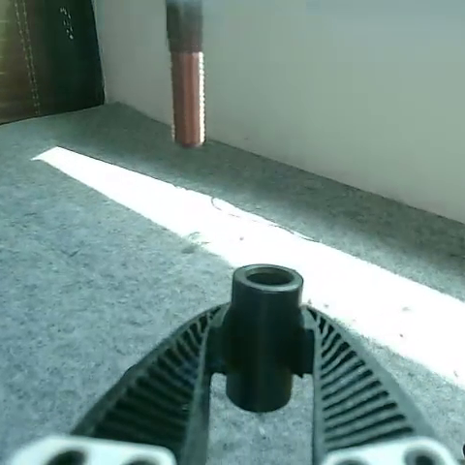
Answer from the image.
Tell me how far into the scene the black sleeve sits, measured from the camera.
roughly 109 mm
Ignore everything else; how wide is the black sleeve?
roughly 23 mm
